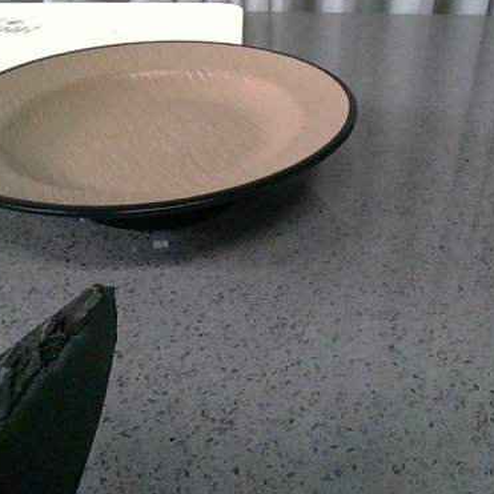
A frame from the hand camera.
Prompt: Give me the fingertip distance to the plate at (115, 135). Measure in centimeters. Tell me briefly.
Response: My estimate: 24.5 centimetres.

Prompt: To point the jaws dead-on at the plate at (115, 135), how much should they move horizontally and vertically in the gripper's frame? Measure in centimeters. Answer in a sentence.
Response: Move the gripper 10.5 centimetres to the left and 6.4 centimetres down.

